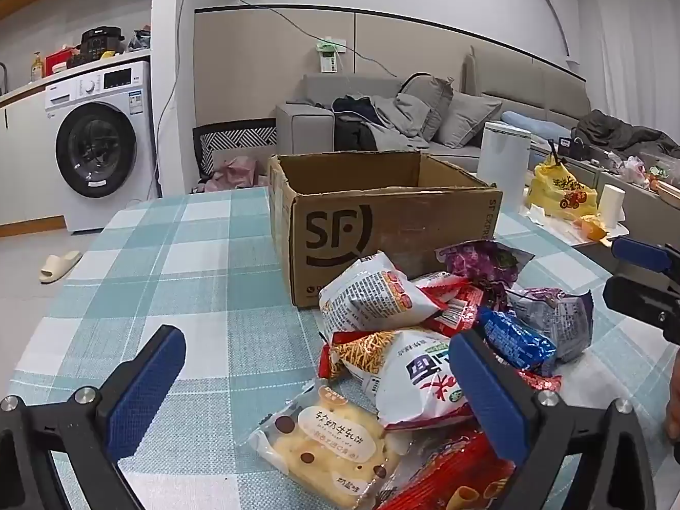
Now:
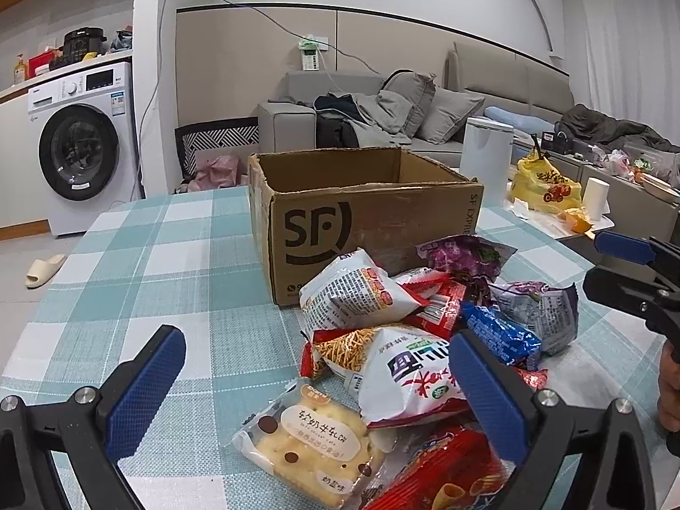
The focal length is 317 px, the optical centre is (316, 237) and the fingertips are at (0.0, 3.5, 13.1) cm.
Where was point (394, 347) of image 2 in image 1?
[413, 350]
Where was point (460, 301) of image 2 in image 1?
[477, 306]
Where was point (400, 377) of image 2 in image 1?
[419, 380]
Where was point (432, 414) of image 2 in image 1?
[448, 418]
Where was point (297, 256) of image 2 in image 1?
[318, 257]
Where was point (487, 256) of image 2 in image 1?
[504, 262]
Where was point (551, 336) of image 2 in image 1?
[566, 343]
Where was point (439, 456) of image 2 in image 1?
[456, 459]
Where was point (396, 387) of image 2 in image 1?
[414, 390]
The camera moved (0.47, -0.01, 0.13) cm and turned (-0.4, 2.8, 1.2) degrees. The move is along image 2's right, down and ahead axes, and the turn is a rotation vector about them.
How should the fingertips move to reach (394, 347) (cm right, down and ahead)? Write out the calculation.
In image 1: (413, 350)
Lens distortion: small
Without the rotation = (413, 350) rotated by (0.4, -2.8, -1.2) degrees = (398, 344)
Parallax in x = 398 - 394 = 4 px, too small to triangulate
Estimated depth ≈ 19.0 cm
Right of the camera ≈ 5.1 cm
Down from the camera ≈ 7.0 cm
From the fingertips = (right, down, depth) - fingertips = (5.1, 7.0, 19.0) - (0.0, 3.5, 13.1) = (5.1, 3.5, 5.9) cm
Is that point where the fingertips would close? no
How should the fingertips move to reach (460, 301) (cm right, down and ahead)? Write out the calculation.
In image 1: (477, 306)
Lens distortion: too large to triangulate
Estimated depth ≈ 26.2 cm
Right of the camera ≈ 13.1 cm
Down from the camera ≈ 5.8 cm
From the fingertips = (right, down, depth) - fingertips = (13.1, 5.8, 26.2) - (0.0, 3.5, 13.1) = (13.1, 2.3, 13.1) cm
Is that point where the fingertips would close? no
